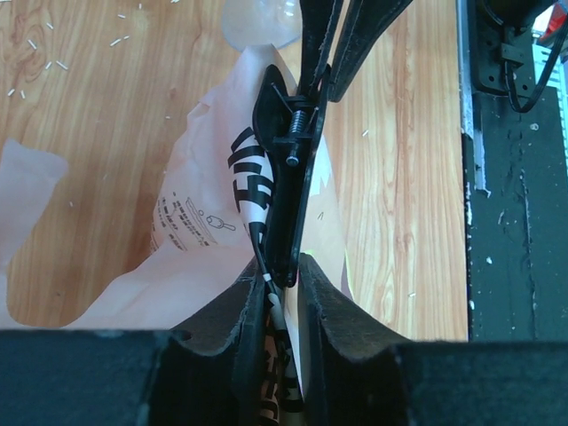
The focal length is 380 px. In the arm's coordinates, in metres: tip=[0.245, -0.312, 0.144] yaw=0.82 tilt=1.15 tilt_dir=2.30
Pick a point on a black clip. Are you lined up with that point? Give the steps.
Black clip: pixel (287, 178)
Going straight down, the gripper lands at: (282, 261)
Offset right in the image ≈ -0.005 m
Offset up in the image ≈ 0.023 m
Image right, in the arm's axes = (cos(yaw), sin(yaw)) = (cos(0.82), sin(0.82)) = (0.682, 0.731)
Image up, in the arm's axes = (-sin(yaw), cos(yaw)) = (-0.731, 0.682)
Move = offset right · image right + offset up · image up = -0.005 · (0.682, 0.731) + 0.023 · (-0.731, 0.682) = (-0.020, 0.012) m
Target = tip + move = (0.245, -0.312) + (-0.020, 0.012) = (0.225, -0.300) m
Length of the move = √((-0.020)² + 0.012²) = 0.023 m
Lined up (within 0.02 m)? 0.023 ≥ 0.02, so no
